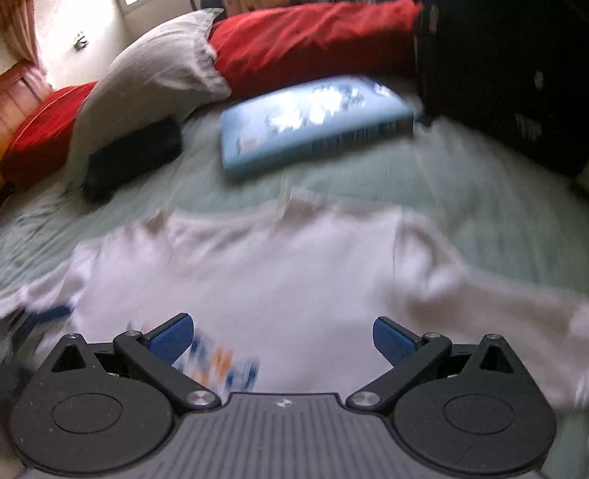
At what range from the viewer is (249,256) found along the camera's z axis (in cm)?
24.7

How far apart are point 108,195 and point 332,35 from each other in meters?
0.523

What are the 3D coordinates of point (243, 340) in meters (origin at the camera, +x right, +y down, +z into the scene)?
(-0.037, 0.075, 0.194)

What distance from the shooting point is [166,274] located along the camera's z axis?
25.4 centimetres

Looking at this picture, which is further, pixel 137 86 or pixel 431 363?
pixel 137 86

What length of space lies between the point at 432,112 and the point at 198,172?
366mm

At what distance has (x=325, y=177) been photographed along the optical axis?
0.988 ft

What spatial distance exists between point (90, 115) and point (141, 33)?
6.714 ft

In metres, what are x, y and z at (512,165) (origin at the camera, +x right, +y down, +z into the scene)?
(0.282, -0.098, 0.269)

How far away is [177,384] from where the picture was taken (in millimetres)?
60

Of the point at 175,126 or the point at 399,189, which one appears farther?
the point at 175,126

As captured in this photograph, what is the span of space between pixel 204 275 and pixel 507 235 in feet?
0.959

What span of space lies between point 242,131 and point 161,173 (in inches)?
5.81

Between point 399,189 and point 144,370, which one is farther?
point 399,189

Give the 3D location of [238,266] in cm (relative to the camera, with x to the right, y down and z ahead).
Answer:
(-4.9, 2.4, 24.3)

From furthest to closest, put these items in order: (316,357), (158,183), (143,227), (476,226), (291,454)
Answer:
(158,183), (143,227), (476,226), (316,357), (291,454)

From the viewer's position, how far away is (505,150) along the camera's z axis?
11.40 inches

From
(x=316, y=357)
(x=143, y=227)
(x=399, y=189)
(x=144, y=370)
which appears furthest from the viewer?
(x=143, y=227)

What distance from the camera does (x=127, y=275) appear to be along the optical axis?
0.263 m

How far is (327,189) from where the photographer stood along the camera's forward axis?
28.8 centimetres

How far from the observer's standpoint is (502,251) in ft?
0.661

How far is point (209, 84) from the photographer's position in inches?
16.14

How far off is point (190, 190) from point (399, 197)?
25.5cm
